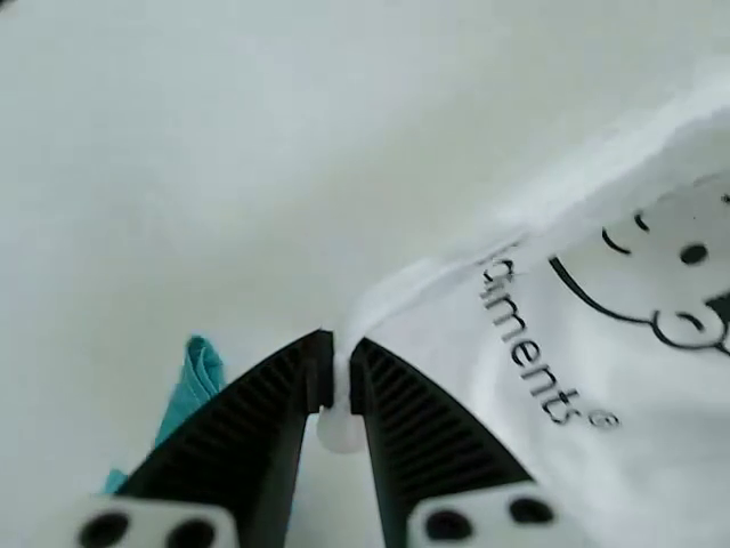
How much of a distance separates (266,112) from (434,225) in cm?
10.3

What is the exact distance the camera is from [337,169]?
25.2cm

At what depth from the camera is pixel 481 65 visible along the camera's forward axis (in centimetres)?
23.1

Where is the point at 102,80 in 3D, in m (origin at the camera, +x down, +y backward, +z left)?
(-0.108, -0.287, 0.146)

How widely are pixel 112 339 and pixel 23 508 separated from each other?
0.14 meters

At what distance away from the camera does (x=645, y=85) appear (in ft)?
0.70

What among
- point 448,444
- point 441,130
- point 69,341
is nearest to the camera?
point 448,444

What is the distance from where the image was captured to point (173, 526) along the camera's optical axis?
6.2 centimetres

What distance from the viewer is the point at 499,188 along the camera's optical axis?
23.2 centimetres

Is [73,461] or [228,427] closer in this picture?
[228,427]

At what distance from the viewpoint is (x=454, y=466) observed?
75 millimetres

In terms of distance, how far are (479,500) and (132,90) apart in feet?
0.94

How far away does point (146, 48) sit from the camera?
0.913 ft

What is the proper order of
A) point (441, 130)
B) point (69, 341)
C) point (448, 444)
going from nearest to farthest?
point (448, 444)
point (441, 130)
point (69, 341)

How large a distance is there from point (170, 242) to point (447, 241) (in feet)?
0.49

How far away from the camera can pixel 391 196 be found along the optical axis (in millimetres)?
245

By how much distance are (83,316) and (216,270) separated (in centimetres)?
9.2

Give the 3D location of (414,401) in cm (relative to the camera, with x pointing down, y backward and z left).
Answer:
(2.2, -9.2, -0.9)

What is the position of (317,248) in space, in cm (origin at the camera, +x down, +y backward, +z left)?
(-1.4, -25.7, 2.4)

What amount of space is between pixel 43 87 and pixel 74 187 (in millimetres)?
62

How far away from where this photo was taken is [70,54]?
0.958 feet

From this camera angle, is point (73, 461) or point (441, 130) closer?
point (441, 130)

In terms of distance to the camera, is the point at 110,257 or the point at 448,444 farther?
the point at 110,257
